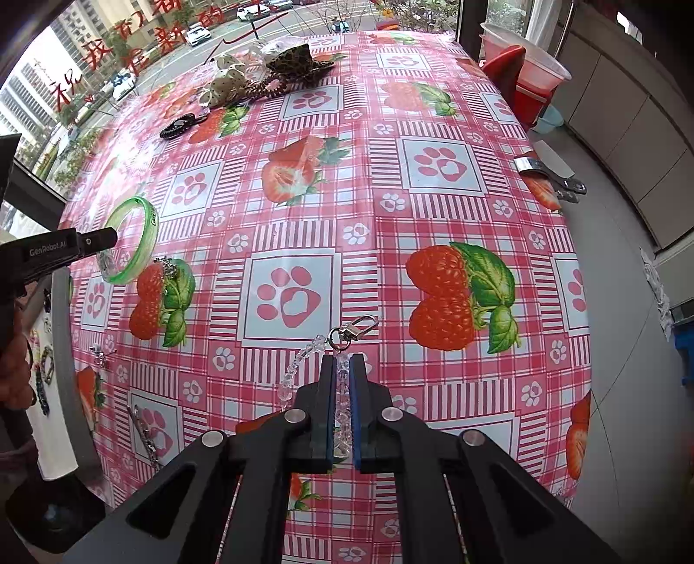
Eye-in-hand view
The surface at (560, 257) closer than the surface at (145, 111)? Yes
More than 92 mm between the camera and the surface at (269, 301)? Yes
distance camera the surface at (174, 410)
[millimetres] 177 mm
